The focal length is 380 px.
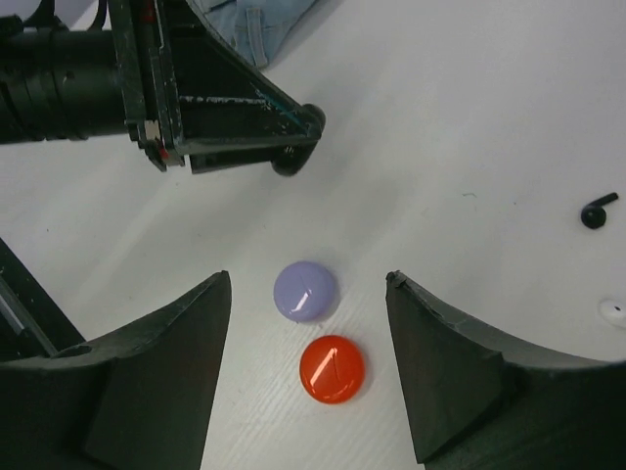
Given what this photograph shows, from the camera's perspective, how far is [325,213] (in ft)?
1.11

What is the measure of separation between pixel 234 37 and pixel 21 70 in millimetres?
250

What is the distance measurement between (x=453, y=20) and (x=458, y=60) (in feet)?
0.16

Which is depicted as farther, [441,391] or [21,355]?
[21,355]

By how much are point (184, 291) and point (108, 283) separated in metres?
0.09

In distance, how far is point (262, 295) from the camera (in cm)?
32.9

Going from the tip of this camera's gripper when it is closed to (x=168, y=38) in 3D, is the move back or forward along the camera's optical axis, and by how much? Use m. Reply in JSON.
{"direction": "forward", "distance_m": 0.031}

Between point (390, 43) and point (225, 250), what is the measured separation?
25.9 cm

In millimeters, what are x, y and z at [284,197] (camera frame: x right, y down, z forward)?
(-27, -36, 355)

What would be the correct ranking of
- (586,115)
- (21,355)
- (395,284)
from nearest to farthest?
(395,284) < (586,115) < (21,355)

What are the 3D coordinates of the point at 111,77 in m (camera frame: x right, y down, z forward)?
(-0.102, -0.080, 0.191)

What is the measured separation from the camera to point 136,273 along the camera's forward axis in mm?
375

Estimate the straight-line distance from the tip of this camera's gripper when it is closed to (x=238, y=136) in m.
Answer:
0.10

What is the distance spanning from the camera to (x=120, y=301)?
37.1 centimetres

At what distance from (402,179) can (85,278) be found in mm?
332

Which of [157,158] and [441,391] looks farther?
[157,158]

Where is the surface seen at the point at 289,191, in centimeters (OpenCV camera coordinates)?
(-2.2, -4.2, 35.5)

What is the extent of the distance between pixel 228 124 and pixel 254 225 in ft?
0.53

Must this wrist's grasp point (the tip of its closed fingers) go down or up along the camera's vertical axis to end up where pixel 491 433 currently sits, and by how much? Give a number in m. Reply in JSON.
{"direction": "down", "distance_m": 0.018}

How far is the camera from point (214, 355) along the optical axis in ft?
0.40

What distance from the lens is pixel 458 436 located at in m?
0.08

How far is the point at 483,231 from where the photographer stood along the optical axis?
29.4 centimetres

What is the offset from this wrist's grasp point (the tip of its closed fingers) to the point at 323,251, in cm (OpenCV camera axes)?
(1.1, -0.4, 17.7)

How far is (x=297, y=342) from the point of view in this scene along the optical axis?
1.010 ft

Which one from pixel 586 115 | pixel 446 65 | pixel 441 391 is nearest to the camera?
pixel 441 391

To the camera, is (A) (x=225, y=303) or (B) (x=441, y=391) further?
(A) (x=225, y=303)

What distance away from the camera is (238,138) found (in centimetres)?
20.3
